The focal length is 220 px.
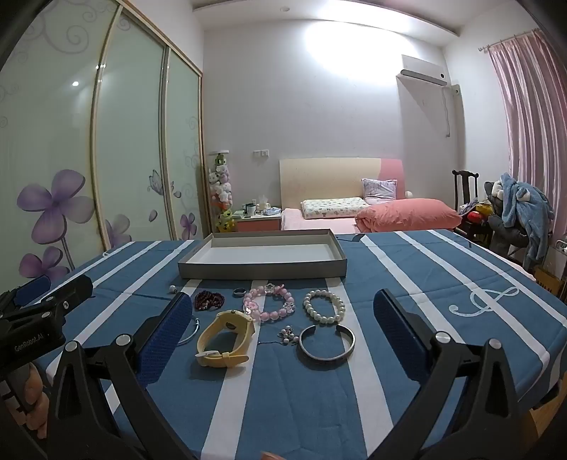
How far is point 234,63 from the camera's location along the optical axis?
2.053 meters

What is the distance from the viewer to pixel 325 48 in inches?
77.52

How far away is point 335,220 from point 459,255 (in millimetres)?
1522

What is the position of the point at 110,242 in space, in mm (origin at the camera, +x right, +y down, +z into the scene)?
(-971, 75, 951)

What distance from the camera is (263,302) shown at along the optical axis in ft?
1.062

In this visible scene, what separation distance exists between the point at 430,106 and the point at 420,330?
327.4 centimetres

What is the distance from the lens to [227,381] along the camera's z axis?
0.179 metres

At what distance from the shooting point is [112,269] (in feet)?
1.434

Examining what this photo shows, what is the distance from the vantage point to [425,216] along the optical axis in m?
1.195

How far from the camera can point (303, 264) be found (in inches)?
14.84

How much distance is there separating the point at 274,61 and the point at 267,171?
140.0cm

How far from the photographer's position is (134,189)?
1.192m

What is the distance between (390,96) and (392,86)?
16.6 cm

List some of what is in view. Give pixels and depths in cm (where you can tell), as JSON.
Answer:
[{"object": "silver cuff", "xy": [326, 341], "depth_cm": 23.2}, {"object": "yellow watch", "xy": [226, 340], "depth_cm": 24.2}, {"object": "pearl bracelet", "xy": [324, 306]}, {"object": "pink bead bracelet", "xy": [269, 303]}, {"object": "empty grey tray", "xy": [262, 271], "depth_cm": 38.5}, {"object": "bed", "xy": [354, 216]}]

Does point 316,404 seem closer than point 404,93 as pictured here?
Yes

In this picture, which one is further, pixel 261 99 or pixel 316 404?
pixel 261 99

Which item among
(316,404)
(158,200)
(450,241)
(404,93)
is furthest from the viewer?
(404,93)

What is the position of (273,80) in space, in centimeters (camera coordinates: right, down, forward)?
(-11.6, -173.4, 212.0)
